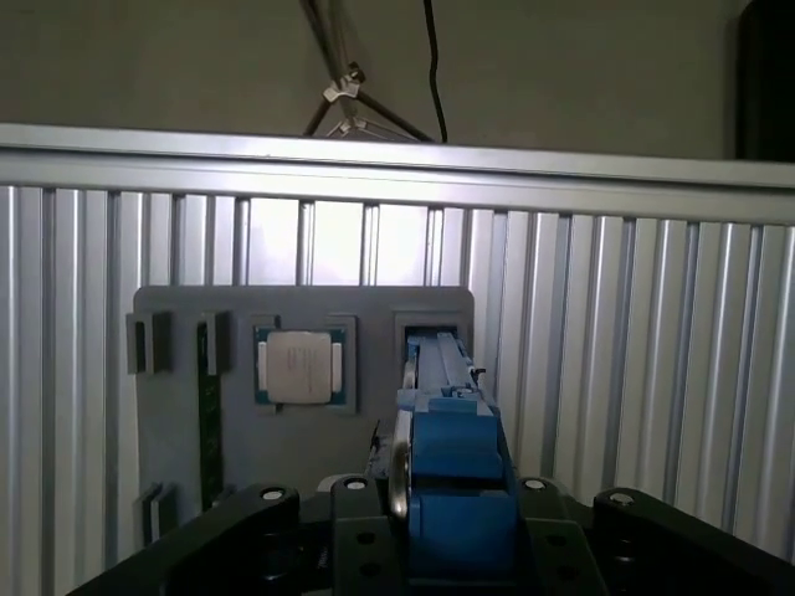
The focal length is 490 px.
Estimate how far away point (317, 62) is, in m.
1.09
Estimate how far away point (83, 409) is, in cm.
30.3
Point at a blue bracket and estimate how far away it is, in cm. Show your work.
Pixel: (462, 483)
Edges: (412, 459), (507, 452)
Apparent span = √((507 − 412)² + (459 − 452)²) = 95 px
Physical span ≈ 2.2 cm
Depth = focal length × physical span ÷ apparent span = 490 × 2.2 ÷ 95 = 11.3 cm
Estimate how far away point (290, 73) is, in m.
1.09
